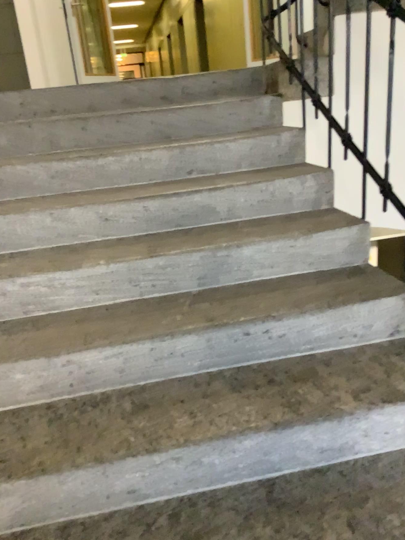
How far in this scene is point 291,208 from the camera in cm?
199

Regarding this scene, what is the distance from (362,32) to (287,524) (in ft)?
7.33

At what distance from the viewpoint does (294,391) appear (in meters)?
1.31

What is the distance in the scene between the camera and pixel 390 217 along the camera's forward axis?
236 centimetres

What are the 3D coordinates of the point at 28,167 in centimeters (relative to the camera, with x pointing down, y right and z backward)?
(-44, -74, -206)

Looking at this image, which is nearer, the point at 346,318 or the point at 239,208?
the point at 346,318

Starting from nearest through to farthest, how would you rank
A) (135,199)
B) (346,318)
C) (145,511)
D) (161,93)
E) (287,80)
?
(145,511), (346,318), (135,199), (287,80), (161,93)

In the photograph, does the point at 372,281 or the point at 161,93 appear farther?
the point at 161,93

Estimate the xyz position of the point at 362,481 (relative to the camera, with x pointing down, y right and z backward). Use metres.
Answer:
(0.52, 0.40, -1.19)

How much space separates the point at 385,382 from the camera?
132 centimetres

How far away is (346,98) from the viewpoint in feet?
7.37

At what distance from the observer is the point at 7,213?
6.07 feet

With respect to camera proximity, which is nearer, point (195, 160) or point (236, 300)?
point (236, 300)

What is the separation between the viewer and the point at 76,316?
1557 mm

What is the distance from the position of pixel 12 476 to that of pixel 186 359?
55 centimetres

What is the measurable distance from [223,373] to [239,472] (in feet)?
0.99

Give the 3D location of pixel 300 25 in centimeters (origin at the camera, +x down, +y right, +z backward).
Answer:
(-113, 46, -223)

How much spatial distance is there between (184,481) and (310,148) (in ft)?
5.36

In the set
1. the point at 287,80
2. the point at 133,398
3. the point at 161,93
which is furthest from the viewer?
the point at 161,93

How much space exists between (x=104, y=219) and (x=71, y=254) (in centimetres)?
20

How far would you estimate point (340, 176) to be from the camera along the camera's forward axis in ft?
8.72

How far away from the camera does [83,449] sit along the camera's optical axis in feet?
3.84

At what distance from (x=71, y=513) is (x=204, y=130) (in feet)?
5.95
